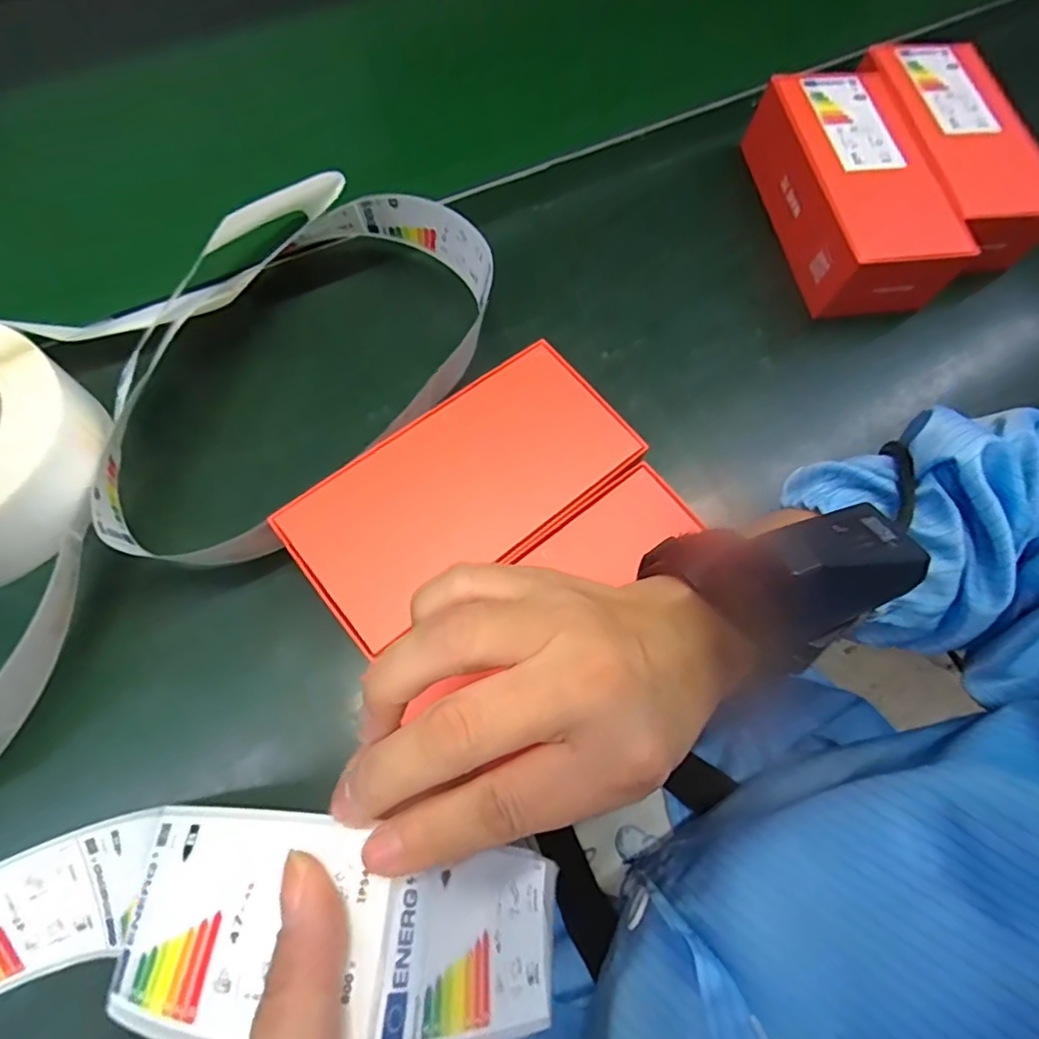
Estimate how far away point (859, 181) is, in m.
0.396
